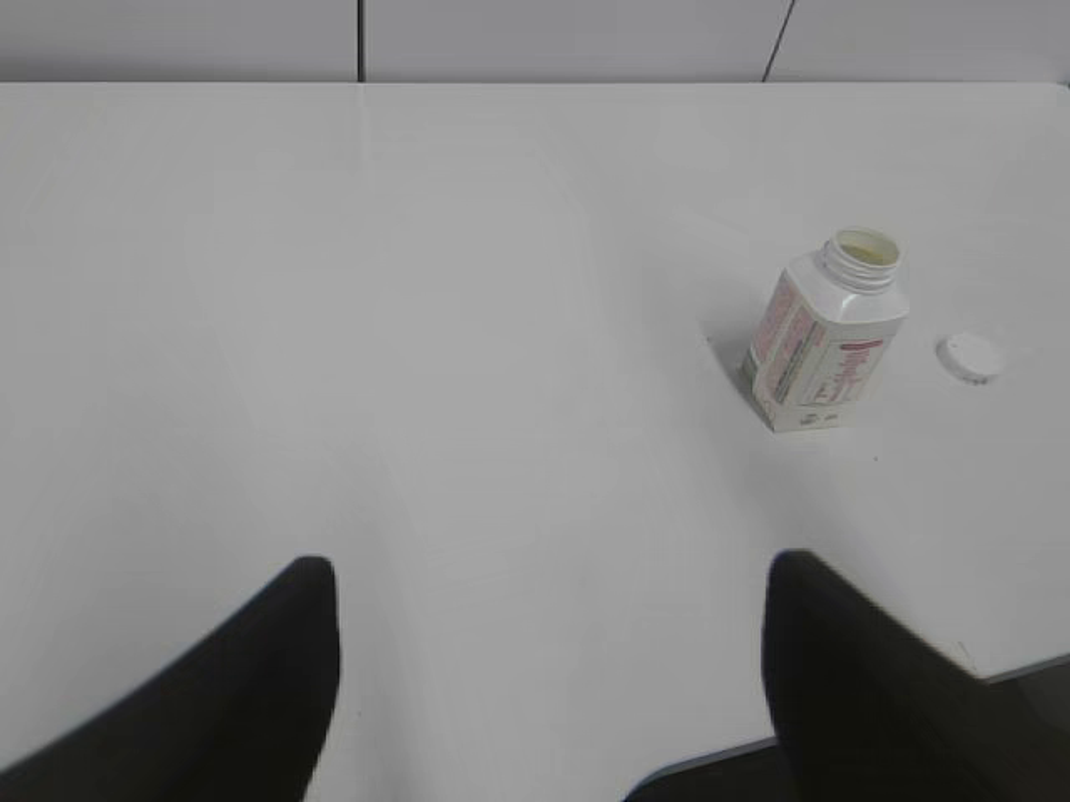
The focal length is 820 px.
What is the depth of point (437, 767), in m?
0.28
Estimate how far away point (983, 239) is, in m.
0.56
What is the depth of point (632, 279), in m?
0.49
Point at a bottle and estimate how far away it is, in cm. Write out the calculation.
Pixel: (838, 309)
Edges: (769, 423), (880, 232)
Size in pixels = √((880 − 769)² + (423 − 232)²) = 221 px
Actual size ≈ 10.4 cm
Depth = focal length × actual size ÷ size in pixels = 820 × 10.4 ÷ 221 = 38.6 cm
